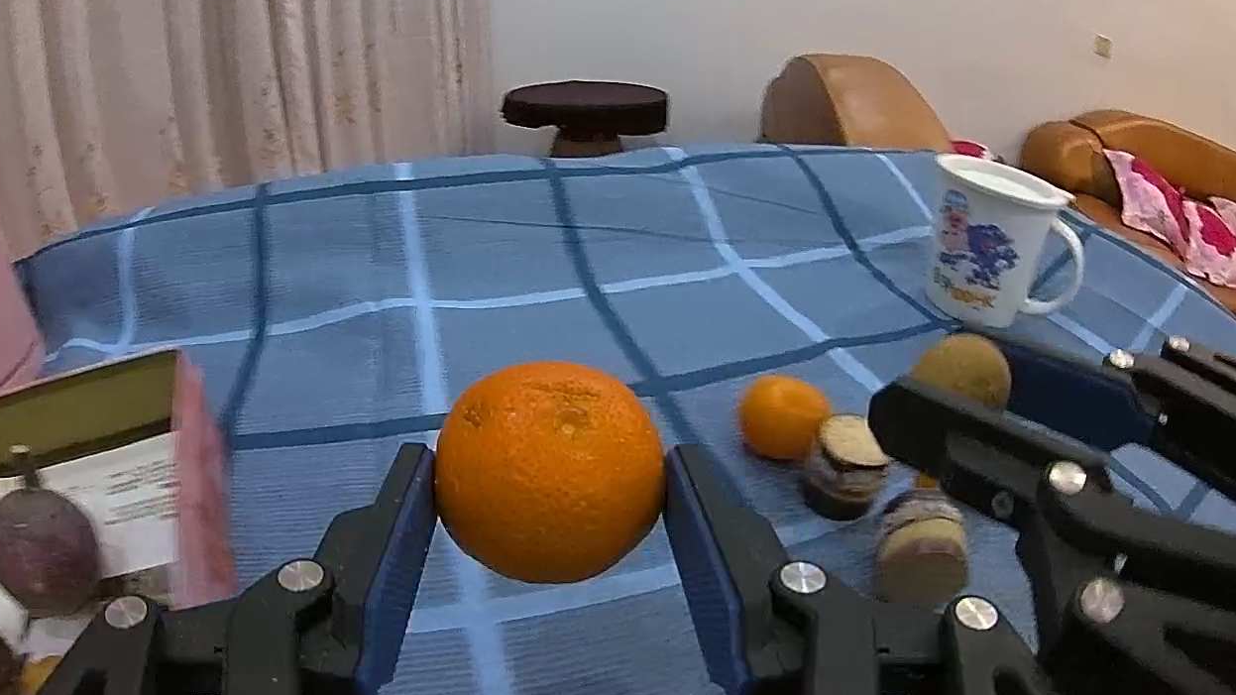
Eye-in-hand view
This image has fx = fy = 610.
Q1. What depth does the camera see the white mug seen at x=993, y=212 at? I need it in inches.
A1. It's about 12 inches away.

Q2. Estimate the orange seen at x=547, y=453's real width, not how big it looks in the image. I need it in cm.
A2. 4 centimeters

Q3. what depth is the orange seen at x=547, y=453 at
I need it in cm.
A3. Depth: 10 centimeters.

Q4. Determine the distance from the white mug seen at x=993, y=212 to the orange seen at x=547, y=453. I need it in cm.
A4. About 34 centimeters, straight-line.

